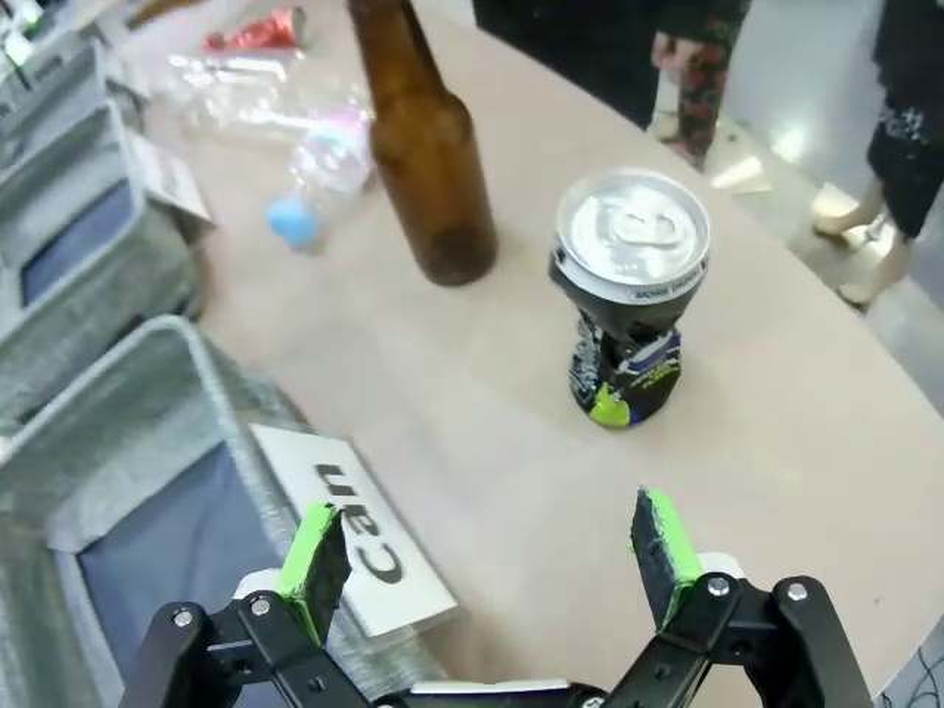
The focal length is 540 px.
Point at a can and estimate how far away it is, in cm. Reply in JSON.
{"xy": [634, 232], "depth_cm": 17.3}
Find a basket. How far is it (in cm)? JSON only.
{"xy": [142, 500], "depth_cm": 29.2}
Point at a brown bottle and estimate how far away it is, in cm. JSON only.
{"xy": [421, 132], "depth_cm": 22.8}
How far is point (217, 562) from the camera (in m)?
0.268
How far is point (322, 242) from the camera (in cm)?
36.5
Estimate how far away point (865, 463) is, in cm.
24.0
